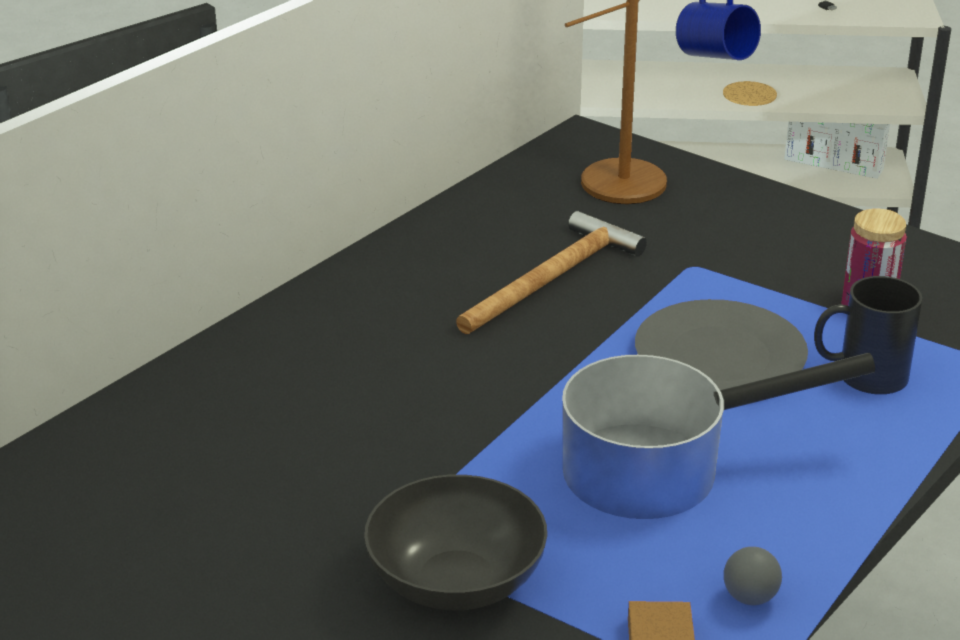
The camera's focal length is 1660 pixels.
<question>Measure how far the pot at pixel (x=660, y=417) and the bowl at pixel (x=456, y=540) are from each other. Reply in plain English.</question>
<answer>Somewhere around 30 centimetres.</answer>
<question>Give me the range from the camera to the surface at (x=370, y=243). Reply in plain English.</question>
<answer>About 223 centimetres from the camera.</answer>
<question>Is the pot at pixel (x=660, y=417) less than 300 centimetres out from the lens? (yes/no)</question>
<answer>yes</answer>
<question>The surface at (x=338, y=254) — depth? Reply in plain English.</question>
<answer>It's roughly 221 centimetres from the lens.</answer>
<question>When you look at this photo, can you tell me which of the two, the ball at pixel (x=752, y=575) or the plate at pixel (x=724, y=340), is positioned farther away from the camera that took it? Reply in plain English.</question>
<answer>Looks like the plate.</answer>
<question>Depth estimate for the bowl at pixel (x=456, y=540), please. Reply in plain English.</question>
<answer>The bowl at pixel (x=456, y=540) sits about 170 centimetres away.</answer>
